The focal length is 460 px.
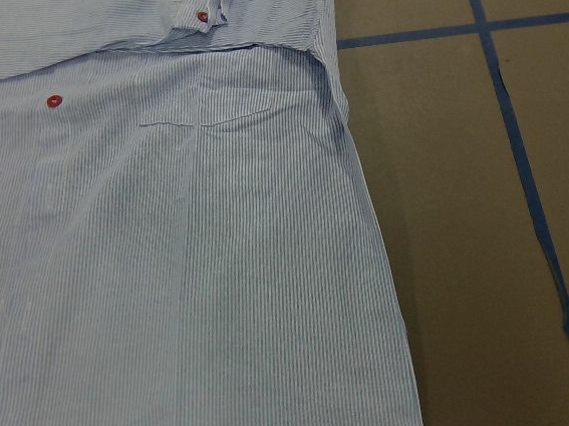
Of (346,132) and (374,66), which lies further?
(374,66)

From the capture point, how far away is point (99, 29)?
427 millimetres

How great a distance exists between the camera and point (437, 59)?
39.0cm

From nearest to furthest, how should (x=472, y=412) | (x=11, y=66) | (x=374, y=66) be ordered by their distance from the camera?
(x=472, y=412) → (x=374, y=66) → (x=11, y=66)

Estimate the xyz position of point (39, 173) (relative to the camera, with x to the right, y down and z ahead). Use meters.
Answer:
(-0.200, -0.032, 0.383)

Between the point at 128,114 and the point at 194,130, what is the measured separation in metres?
0.062

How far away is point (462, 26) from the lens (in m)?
0.400

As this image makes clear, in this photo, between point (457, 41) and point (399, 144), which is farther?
point (457, 41)

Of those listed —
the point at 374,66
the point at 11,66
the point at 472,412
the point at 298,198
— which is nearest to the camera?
the point at 472,412

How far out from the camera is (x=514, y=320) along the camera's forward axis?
1.022 feet

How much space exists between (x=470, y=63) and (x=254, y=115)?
187 millimetres

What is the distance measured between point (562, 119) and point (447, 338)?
19.8 cm

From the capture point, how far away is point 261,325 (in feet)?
1.067

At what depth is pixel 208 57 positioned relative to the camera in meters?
0.402

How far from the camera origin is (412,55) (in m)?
0.394

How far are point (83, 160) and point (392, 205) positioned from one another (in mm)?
252

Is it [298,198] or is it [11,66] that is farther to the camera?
[11,66]

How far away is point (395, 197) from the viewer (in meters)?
0.351

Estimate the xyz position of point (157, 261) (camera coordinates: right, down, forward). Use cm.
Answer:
(-9.5, 3.6, 34.9)

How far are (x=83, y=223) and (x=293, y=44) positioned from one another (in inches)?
8.85

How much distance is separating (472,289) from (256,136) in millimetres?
201

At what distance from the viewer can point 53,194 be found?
37.6 centimetres

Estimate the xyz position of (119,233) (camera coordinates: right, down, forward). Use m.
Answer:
(-0.126, 0.015, 0.360)
